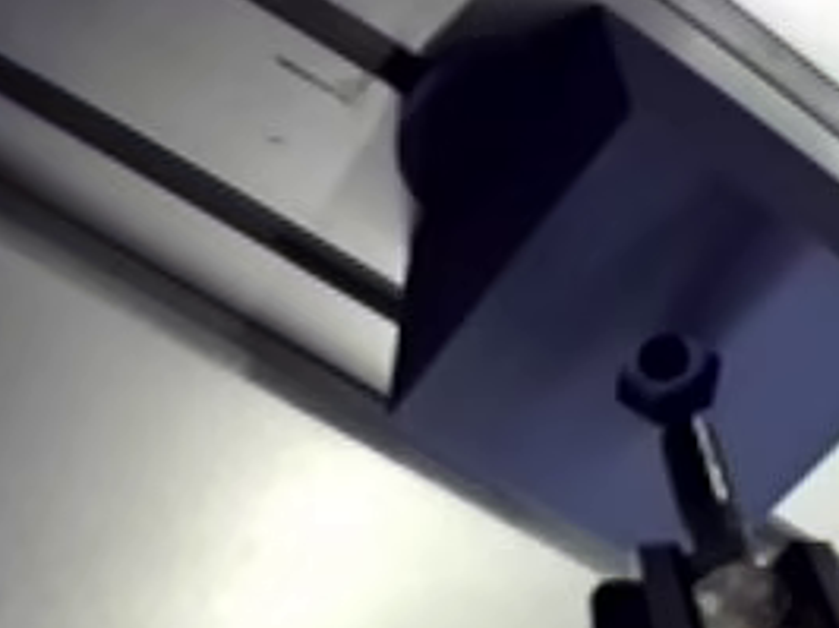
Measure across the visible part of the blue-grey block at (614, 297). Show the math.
True size ≈ 9.2 cm
Edge pixels: (477, 479), (752, 117)
Size in the image = √((752 - 477)² + (479 - 117)²) = 455 px
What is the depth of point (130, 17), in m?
0.243
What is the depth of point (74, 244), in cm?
27.3
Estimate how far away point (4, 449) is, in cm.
29.7
